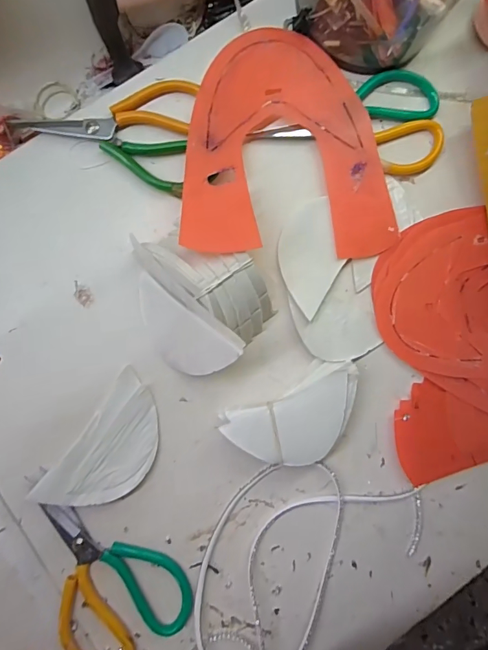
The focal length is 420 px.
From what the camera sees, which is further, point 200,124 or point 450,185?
point 450,185

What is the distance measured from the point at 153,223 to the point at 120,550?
1.015ft

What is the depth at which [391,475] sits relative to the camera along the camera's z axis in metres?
0.422

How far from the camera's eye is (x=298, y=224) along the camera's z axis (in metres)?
0.404

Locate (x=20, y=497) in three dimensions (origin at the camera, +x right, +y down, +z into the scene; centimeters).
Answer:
(-20.7, 15.9, 39.7)

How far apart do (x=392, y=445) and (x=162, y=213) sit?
1.059 ft

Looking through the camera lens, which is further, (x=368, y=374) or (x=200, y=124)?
(x=368, y=374)

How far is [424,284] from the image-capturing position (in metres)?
0.406

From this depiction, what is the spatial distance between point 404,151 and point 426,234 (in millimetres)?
89

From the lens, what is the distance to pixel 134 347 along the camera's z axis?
398mm

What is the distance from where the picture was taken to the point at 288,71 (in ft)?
1.300

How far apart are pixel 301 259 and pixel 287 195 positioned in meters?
0.064

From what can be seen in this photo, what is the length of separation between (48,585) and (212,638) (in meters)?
0.161

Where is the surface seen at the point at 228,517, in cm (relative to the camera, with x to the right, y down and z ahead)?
(-1.5, 18.4, 41.0)

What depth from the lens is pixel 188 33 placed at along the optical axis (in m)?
0.421

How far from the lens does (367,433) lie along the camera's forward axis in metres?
0.421

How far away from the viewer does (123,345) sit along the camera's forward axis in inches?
15.67

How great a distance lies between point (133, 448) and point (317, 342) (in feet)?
0.653

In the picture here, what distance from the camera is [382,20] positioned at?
0.370 m

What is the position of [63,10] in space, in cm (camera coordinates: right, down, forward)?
(-17.1, -30.0, 38.9)
